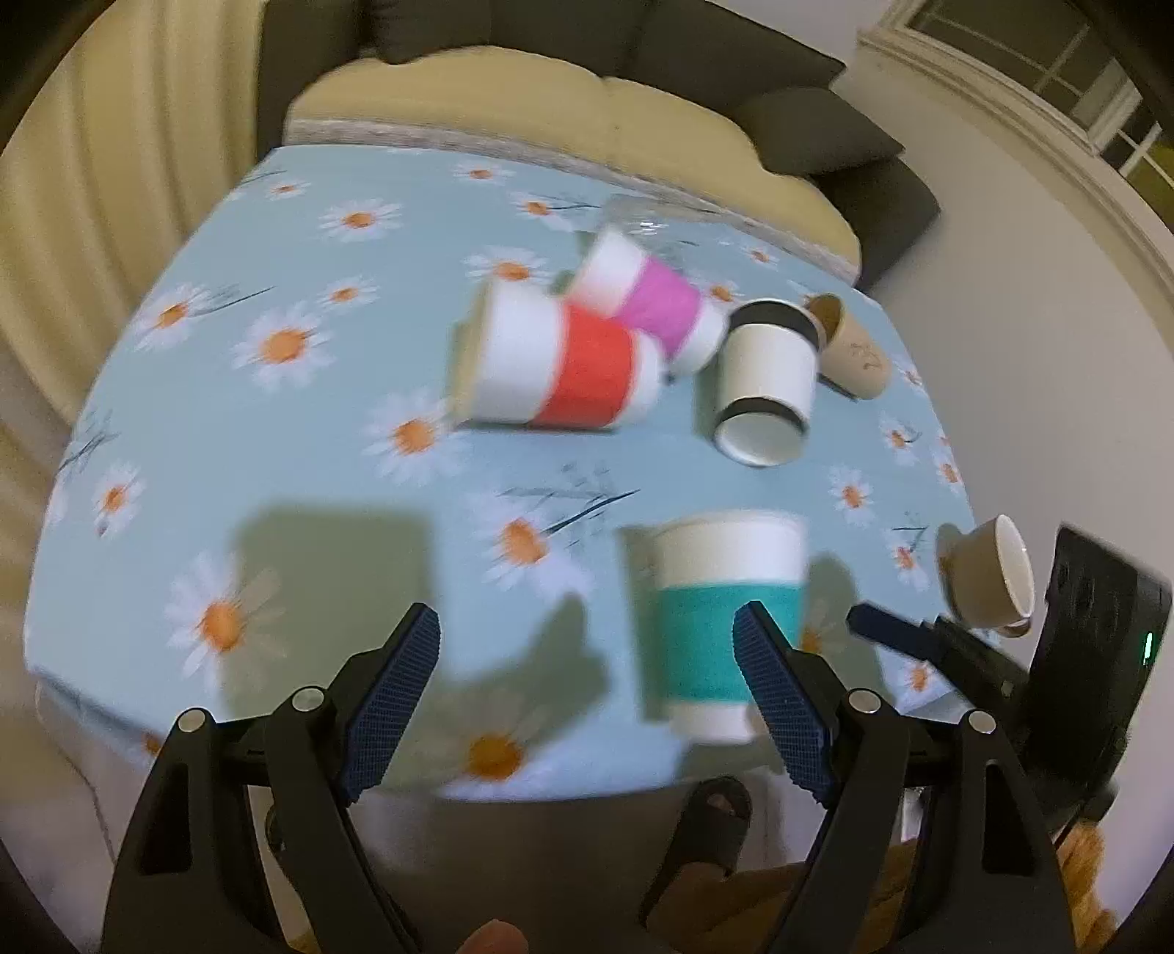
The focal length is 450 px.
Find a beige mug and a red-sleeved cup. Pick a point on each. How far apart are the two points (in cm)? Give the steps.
Beige mug: pixel (853, 362), depth ≈ 31.6 cm
Red-sleeved cup: pixel (540, 359), depth ≈ 18.4 cm
Difference in the image plane ≈ 24.2 cm
Depth difference = 31.6 - 18.4 = 13.2 cm
Straight-line distance = √(difference in the image plane² + depth difference²) = √(24.2² + 13.2²) = 27.6 cm
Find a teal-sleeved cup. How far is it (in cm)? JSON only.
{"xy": [723, 561], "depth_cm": 16.9}
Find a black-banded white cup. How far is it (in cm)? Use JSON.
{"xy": [772, 346], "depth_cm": 24.8}
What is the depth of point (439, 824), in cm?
44.4
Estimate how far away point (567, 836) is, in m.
0.484
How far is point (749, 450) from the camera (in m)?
0.267
